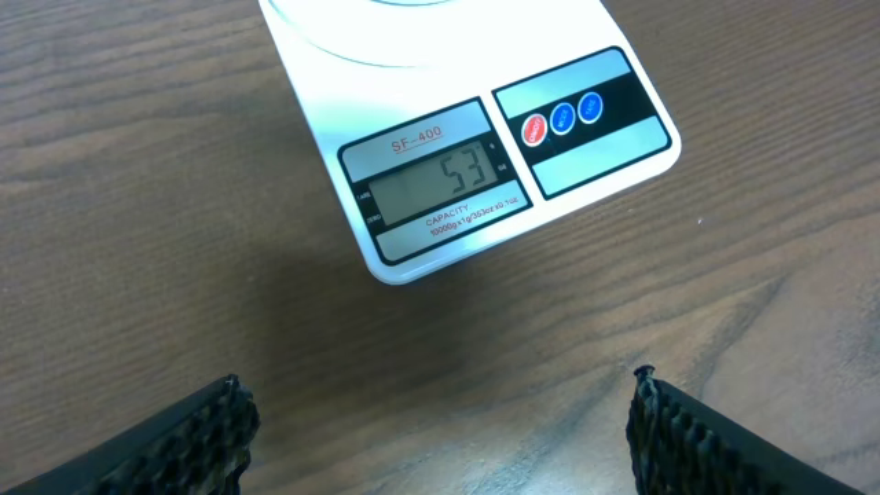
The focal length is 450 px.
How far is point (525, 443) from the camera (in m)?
0.176
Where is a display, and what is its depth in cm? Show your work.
Position in the image: (457, 172)
Endpoints: (377, 204), (488, 160)
Span in the image = √((488 − 377)² + (204 − 160)²) = 119 px
Physical span ≈ 5.1 cm
Distance from the camera = focal length × physical span ÷ span in the image = 450 × 5.1 ÷ 119 = 19.3 cm
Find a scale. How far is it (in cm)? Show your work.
Position in the image: (487, 116)
Endpoints: (317, 148), (614, 23)
Span in the image = √((614 − 317)² + (148 − 23)²) = 322 px
Physical span ≈ 15.1 cm
Distance from the camera = focal length × physical span ÷ span in the image = 450 × 15.1 ÷ 322 = 21.1 cm
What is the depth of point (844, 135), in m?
0.223
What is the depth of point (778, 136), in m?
0.221
